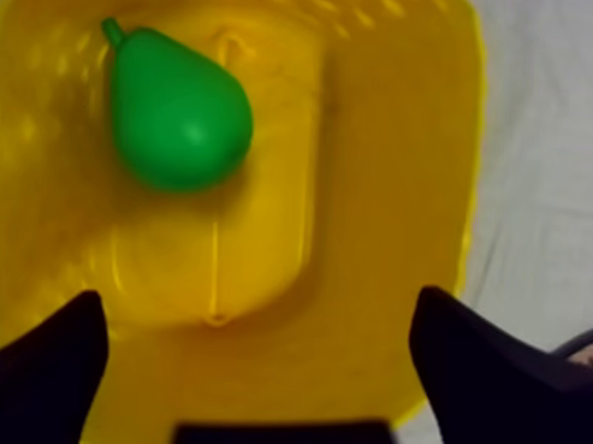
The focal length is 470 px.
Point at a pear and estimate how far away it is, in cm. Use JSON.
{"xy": [178, 110], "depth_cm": 18.7}
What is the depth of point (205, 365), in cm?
25.2
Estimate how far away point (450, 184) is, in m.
0.177
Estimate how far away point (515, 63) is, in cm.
26.2
